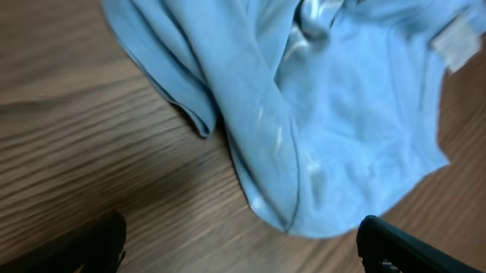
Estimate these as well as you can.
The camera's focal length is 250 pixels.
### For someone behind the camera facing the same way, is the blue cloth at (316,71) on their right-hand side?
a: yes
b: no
a: yes

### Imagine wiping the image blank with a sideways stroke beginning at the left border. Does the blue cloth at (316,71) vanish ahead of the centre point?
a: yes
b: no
b: no

